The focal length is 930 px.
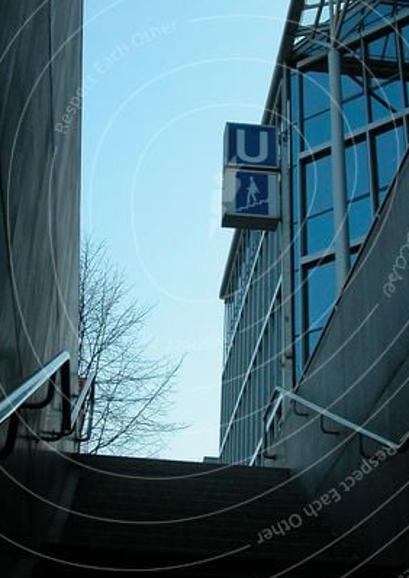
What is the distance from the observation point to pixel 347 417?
7.41 meters

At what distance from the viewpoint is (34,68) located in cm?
492

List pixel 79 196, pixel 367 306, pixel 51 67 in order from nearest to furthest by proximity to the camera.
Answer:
pixel 51 67, pixel 367 306, pixel 79 196

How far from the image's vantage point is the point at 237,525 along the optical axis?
19.5 ft

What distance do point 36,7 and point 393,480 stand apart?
3514 millimetres

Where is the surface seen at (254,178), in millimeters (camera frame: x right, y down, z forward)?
(863, -1901, 15872)

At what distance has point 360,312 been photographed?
7.30 metres

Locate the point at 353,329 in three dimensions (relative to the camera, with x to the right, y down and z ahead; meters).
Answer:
(1.19, 0.32, 7.44)

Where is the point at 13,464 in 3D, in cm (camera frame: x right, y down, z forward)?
(-98, 90, 484)

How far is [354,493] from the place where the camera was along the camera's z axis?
652 cm

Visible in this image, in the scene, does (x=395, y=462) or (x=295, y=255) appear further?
(x=295, y=255)

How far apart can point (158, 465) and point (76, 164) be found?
3032mm

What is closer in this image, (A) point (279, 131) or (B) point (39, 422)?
(B) point (39, 422)

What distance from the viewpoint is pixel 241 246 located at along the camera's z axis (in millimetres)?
28236

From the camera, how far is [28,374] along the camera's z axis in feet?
18.2

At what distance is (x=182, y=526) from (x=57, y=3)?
130 inches

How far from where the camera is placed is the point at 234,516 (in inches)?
246

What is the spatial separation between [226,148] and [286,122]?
3549mm

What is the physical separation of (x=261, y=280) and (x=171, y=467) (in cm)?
1484

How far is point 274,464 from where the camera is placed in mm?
10141

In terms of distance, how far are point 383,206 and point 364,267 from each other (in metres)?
0.59

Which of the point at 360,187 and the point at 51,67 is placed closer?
the point at 51,67

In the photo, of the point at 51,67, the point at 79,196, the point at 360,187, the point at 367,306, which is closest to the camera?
the point at 51,67
